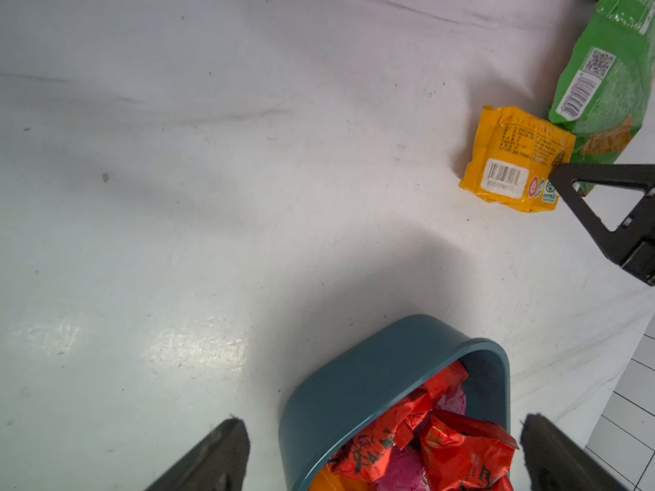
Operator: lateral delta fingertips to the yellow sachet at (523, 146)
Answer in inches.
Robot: Compared with the fingertips, the yellow sachet at (523, 146) sits off to the side by 4.1 in right.
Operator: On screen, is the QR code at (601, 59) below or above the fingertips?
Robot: The QR code at (601, 59) appears above the fingertips in the photo.
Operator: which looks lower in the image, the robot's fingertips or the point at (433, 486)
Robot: In the image, the point at (433, 486) appears lower than the robot's fingertips.
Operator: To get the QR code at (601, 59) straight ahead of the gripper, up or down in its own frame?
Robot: In the tool frame, pointing straight at the QR code at (601, 59) requires the gripper to move up.
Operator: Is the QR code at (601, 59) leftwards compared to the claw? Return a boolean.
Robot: False
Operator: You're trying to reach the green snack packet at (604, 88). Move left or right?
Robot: Relative to the gripper, the green snack packet at (604, 88) is on the right.
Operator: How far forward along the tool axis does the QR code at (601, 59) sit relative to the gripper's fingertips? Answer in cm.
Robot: Ignoring sideways offset, the QR code at (601, 59) is ahead of the fingertips along the approach axis by 17.5 cm.
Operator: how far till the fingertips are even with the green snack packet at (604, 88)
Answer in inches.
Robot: In the gripper's forward direction, the gap from the tips to the green snack packet at (604, 88) measures 6.7 in.
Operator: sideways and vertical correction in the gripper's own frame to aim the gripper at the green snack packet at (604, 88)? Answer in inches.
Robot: To line the gripper up with the green snack packet at (604, 88) in its own frame, it should move 6.5 in right and 3.8 in up.
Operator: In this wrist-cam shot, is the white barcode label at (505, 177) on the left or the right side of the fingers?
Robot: Relative to my fingers, the white barcode label at (505, 177) is on my right.
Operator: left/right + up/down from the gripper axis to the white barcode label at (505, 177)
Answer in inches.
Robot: To center the white barcode label at (505, 177) on the tool axis, the gripper moves 3.7 in right and 1.8 in up.
